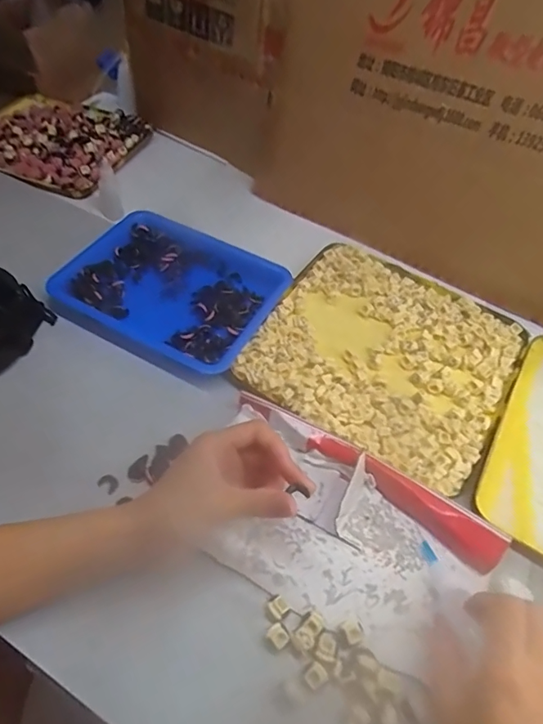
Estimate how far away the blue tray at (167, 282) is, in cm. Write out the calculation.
Edge pixels: (78, 254), (257, 330)
Actual size ≈ 20.9 cm
Apparent size = sqrt((257 - 78)^2 + (330 - 254)^2) = 194 px
Focal length ≈ 490 px
Distance from the camera = focal length * actual size / apparent size = 490 * 20.9 / 194 = 52.8 cm
